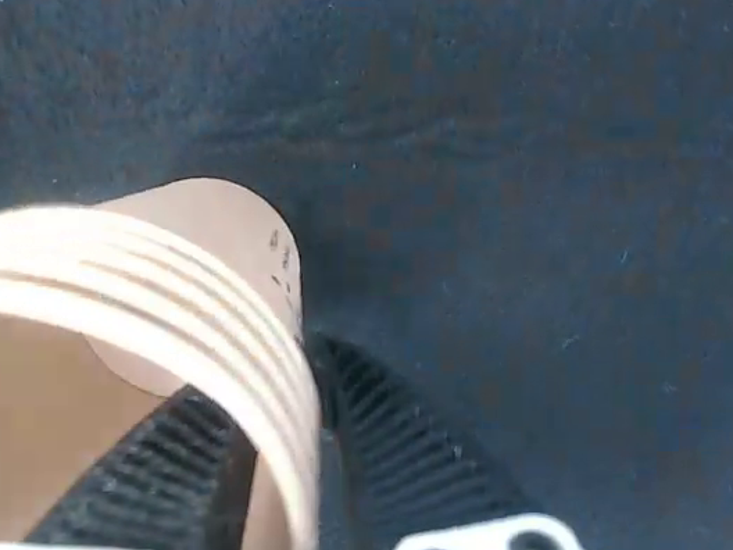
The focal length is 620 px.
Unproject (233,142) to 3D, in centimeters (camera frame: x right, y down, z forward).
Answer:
(-3.6, -3.6, 17.2)

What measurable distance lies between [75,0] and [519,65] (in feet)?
0.384

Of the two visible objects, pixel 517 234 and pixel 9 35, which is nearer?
pixel 9 35

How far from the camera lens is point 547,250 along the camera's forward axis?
191 millimetres

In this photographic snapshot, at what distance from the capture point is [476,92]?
17.4 centimetres

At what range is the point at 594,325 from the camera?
0.658 ft

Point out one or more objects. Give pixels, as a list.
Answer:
- cups (152, 300)

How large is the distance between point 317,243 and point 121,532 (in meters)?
0.111

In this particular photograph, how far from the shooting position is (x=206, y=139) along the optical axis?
0.560ft

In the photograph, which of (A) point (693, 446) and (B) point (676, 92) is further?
(A) point (693, 446)

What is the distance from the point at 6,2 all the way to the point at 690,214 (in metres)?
0.198

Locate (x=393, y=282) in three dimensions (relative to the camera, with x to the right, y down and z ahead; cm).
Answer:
(0.8, 0.2, 18.9)

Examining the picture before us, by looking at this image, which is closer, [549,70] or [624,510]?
[549,70]

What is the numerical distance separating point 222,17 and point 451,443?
0.123 metres

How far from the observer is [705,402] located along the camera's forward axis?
21.4cm

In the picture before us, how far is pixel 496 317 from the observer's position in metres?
0.196

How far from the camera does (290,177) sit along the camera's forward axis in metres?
0.176

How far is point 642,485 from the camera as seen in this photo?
0.729 ft
